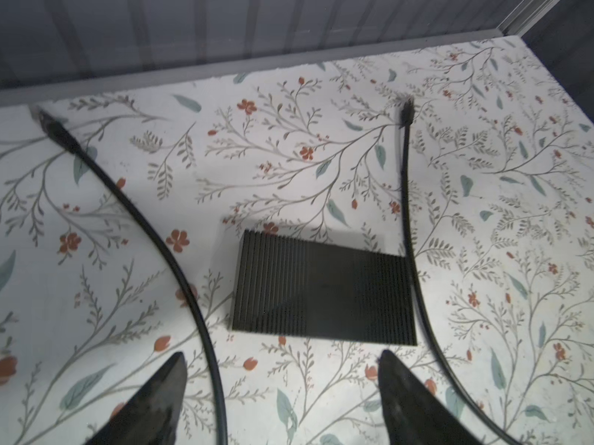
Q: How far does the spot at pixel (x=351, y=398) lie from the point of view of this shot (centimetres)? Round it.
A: approx. 19 centimetres
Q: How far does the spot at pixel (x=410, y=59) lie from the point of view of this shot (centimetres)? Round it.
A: approx. 38 centimetres
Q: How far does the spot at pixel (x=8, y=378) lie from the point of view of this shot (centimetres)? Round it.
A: approx. 13 centimetres
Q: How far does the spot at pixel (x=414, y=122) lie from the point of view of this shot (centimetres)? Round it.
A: approx. 33 centimetres
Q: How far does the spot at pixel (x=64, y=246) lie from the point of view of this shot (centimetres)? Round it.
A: approx. 16 centimetres
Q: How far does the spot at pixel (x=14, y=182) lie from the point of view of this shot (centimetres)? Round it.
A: approx. 17 centimetres
